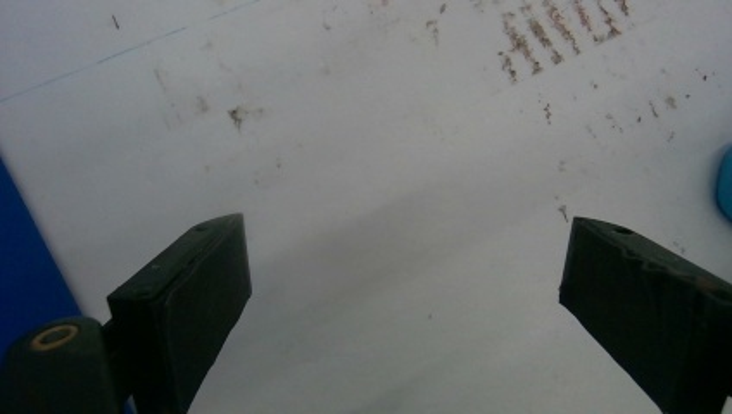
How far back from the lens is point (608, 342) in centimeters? 7.8 cm from the camera.
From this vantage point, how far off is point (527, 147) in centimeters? 16.4 cm.
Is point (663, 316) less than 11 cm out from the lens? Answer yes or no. Yes.
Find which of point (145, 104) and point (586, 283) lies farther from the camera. That would be point (145, 104).
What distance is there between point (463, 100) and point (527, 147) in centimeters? 3.5 cm
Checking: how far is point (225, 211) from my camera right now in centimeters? Looks like 14.6 cm.
